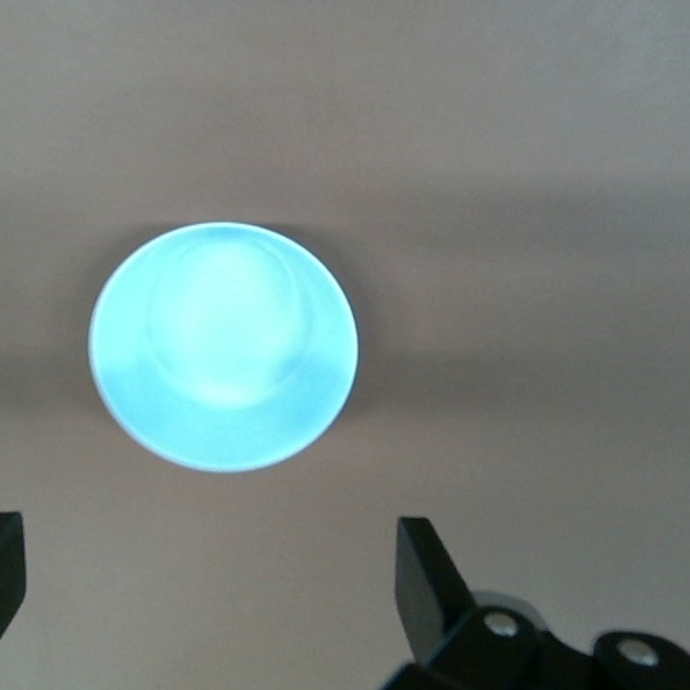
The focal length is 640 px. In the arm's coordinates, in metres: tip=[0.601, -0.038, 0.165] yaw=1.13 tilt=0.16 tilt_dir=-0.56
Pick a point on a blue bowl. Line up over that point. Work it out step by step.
Blue bowl: pixel (223, 344)
Spot straight below the gripper: (239, 330)
Error right in the image ≈ -0.009 m
Error up in the image ≈ -0.007 m
Image right, in the arm's axes = (cos(yaw), sin(yaw)) = (cos(1.13), sin(1.13)) = (0.427, 0.904)
Image up, in the arm's axes = (-sin(yaw), cos(yaw)) = (-0.904, 0.427)
Move = error right * image right + error up * image up = -0.009 * (0.427, 0.904) + (-0.007) * (-0.904, 0.427) = (0.002, -0.011) m
Goal = tip + move = (0.601, -0.038) + (0.002, -0.011) = (0.603, -0.049) m
Length of the move = sqrt(0.002^2 + (-0.011)^2) = 0.011 m
Lined up already (within 0.02 m)? 0.011 < 0.02, so yes
